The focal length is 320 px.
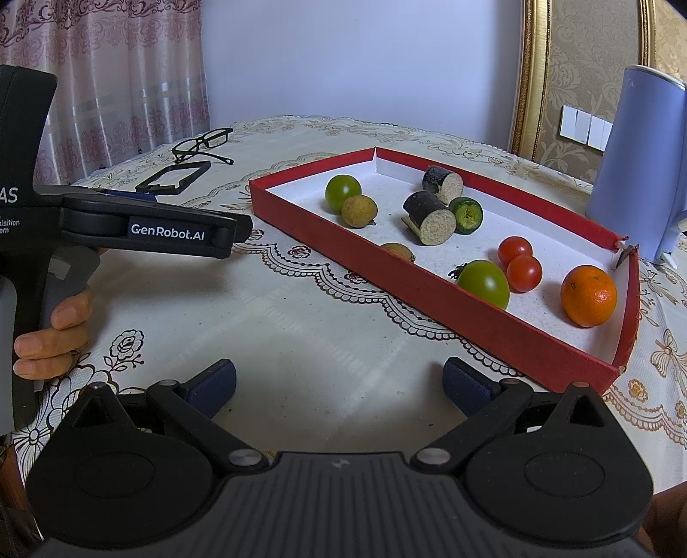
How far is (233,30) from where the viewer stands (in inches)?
36.57

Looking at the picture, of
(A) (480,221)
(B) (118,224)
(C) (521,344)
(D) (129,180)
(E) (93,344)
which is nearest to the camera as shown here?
(B) (118,224)

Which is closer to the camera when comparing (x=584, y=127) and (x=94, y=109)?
(x=584, y=127)

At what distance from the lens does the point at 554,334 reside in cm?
17.2

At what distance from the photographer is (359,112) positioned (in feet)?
3.173

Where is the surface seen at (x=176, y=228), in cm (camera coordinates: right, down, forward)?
(-7.1, -2.5, 12.7)

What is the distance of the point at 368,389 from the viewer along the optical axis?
149 mm

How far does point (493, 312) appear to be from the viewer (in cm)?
14.6

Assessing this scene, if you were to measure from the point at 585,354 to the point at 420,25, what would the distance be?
102.2cm

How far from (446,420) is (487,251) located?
0.536ft

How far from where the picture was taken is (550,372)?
0.440 ft

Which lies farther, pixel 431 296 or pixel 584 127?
pixel 584 127

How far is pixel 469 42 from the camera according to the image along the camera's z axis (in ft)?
2.241

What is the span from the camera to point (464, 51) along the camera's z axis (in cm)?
70.8

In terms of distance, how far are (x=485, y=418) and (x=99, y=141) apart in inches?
50.63

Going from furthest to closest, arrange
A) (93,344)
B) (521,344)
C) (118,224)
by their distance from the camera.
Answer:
(93,344) → (521,344) → (118,224)

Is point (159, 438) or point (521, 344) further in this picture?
point (521, 344)

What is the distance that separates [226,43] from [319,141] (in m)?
0.942

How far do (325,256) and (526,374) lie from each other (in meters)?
0.161

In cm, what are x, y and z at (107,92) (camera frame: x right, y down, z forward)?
(-82.2, -69.1, 75.8)

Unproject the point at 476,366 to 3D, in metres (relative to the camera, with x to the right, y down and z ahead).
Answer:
(0.074, 0.043, 0.158)

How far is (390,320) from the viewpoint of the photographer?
0.188 metres

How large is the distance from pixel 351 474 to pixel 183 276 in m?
0.211
